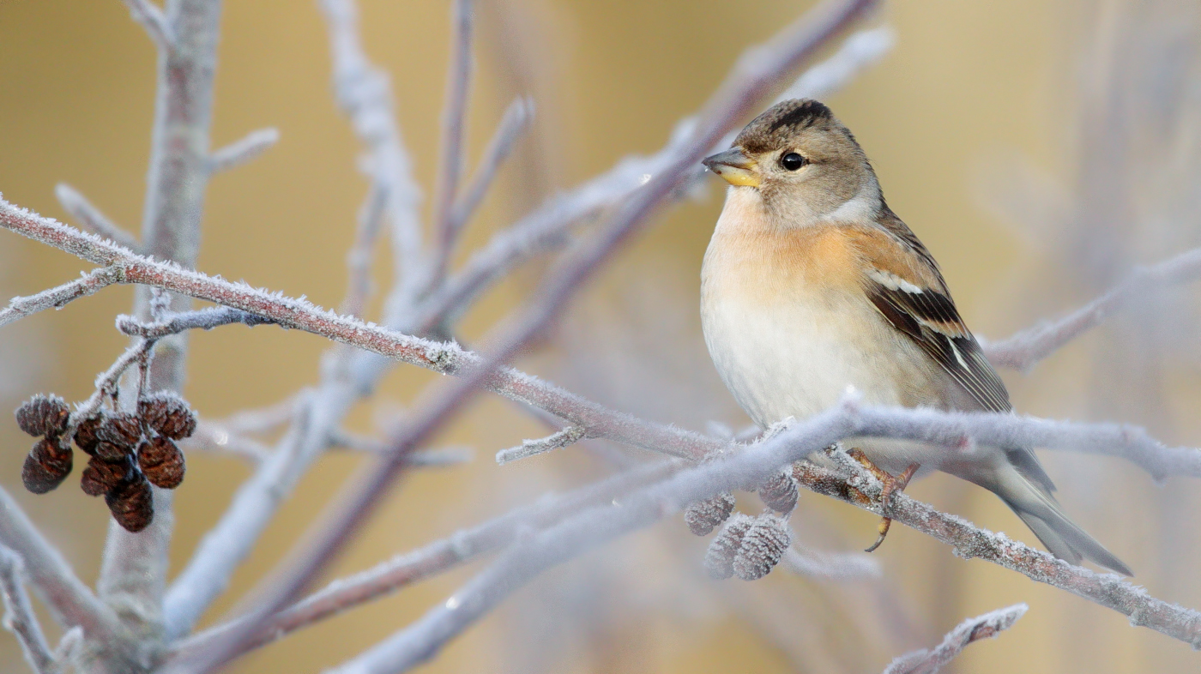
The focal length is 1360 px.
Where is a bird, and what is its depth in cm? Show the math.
Position in the image: (852, 315)
Edge pixels: (722, 153), (1125, 574)
Size in pixels = sqrt((1125 - 722)^2 + (574 - 153)^2) = 583 px
True size ≈ 14.2 cm
Depth = focal length * true size / size in pixels = 1360 * 14.2 / 583 = 33.1 cm
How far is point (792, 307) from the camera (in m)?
0.313
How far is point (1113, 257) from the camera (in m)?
0.260
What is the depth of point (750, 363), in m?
0.306
